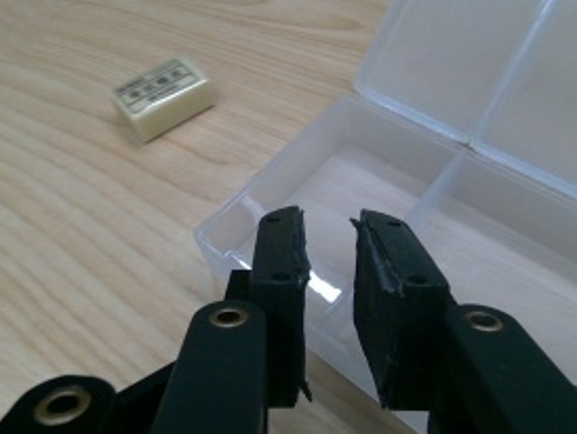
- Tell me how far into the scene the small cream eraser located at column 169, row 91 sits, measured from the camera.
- The depth is 16.8 cm.
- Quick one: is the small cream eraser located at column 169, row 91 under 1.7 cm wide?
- No
